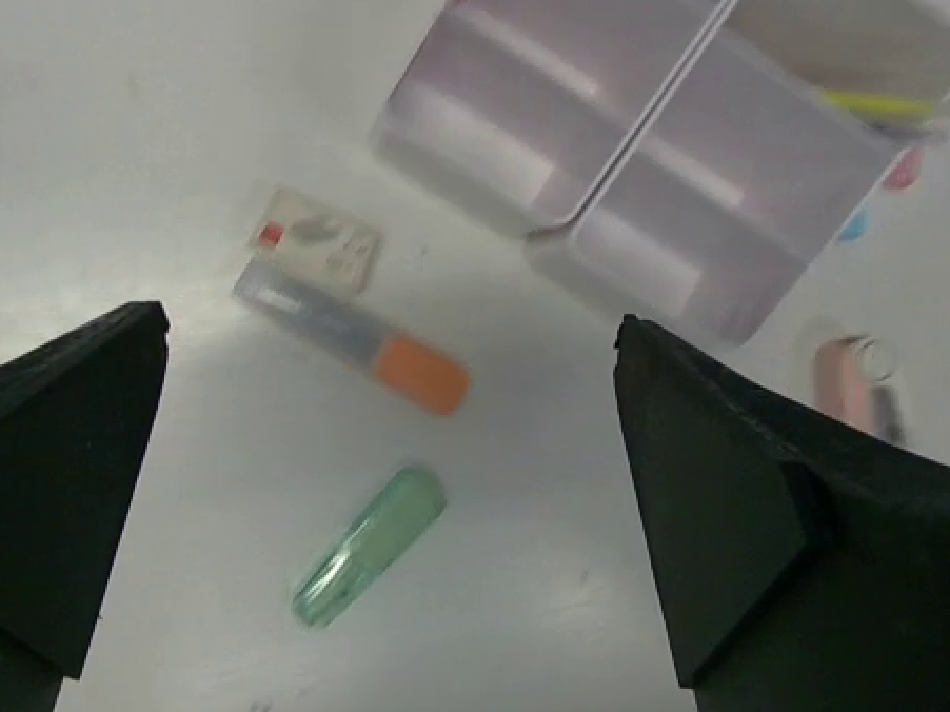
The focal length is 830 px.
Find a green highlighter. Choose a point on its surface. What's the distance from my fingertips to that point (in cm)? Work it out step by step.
Where the fingertips would meet: pixel (385, 329), depth: about 14.9 cm
Green highlighter: pixel (371, 548), depth: about 38.2 cm
Forward = object depth - fingertip depth = 38.2 - 14.9 = 23.3 cm
Right of the fingertips: about -1.6 cm
Down from the fingertips: about 12.8 cm
Distance = sqrt(forward^2 + right^2 + down^2) = sqrt(23.3^2 + (-1.6)^2 + 12.8^2) = 26.6 cm
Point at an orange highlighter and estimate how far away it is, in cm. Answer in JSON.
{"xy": [416, 371], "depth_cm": 38.7}
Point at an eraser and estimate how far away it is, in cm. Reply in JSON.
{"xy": [317, 236], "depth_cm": 38.6}
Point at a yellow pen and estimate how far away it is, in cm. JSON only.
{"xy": [873, 104], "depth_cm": 34.1}
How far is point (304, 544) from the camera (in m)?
0.385
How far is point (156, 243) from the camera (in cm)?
38.7
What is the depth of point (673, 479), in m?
0.114
